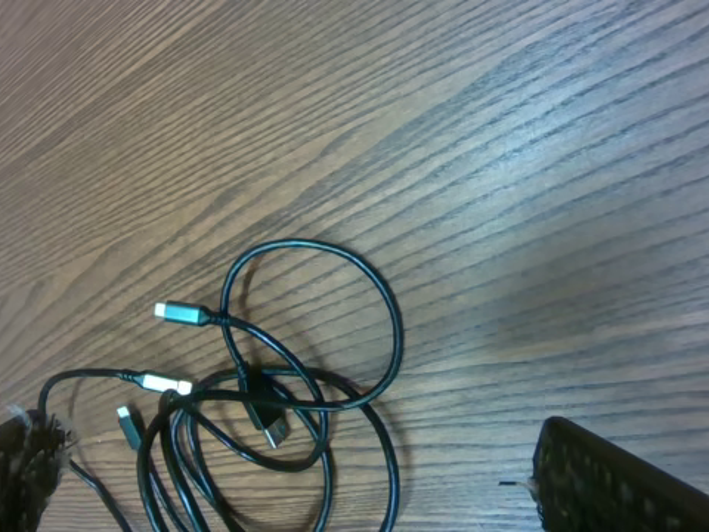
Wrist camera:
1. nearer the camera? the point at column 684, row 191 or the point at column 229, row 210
The point at column 684, row 191
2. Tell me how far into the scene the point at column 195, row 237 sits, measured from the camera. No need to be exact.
274mm
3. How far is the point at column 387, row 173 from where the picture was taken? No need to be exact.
230mm
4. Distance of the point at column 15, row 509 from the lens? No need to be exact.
73mm
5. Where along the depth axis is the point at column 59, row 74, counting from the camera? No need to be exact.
305mm
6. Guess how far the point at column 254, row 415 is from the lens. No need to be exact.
247mm
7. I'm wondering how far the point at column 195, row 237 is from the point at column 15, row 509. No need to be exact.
212mm
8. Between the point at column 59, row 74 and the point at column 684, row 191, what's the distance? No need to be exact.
357mm
